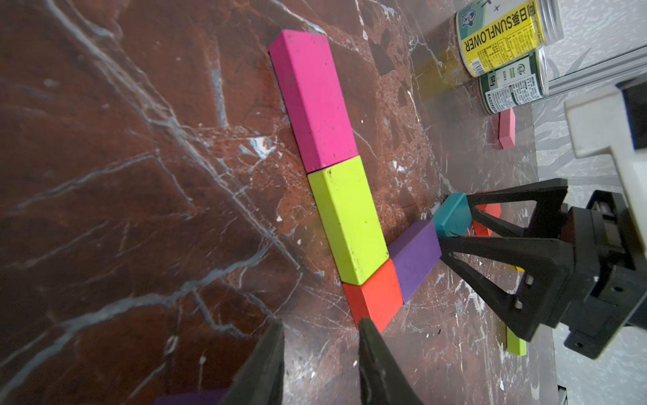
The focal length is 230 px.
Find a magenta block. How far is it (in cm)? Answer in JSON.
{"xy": [300, 51], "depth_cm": 10.5}
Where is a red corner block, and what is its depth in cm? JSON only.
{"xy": [374, 298], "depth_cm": 12.3}
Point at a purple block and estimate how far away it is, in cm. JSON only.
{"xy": [414, 250], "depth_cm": 15.3}
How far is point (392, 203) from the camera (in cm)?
16.7
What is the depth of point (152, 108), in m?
0.081
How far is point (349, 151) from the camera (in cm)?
12.1
